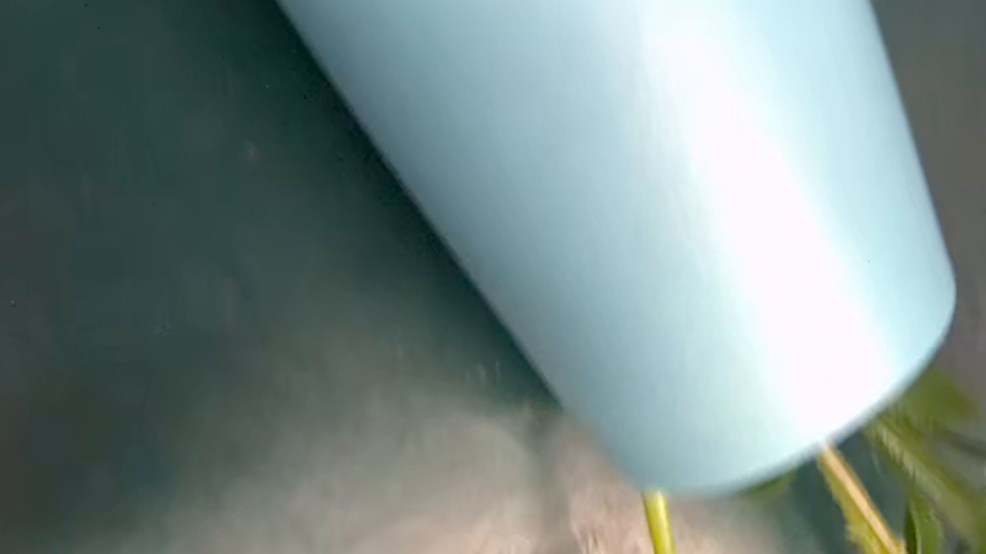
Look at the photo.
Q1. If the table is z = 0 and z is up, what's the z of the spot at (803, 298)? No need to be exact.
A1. ~7 cm.

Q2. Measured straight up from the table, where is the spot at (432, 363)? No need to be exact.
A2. ~0 cm.

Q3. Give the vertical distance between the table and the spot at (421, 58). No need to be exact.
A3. ~6 cm.

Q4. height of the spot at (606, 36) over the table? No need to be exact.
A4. ~7 cm.

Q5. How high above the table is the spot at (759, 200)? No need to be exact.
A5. ~7 cm.

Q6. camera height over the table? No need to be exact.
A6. ~19 cm.

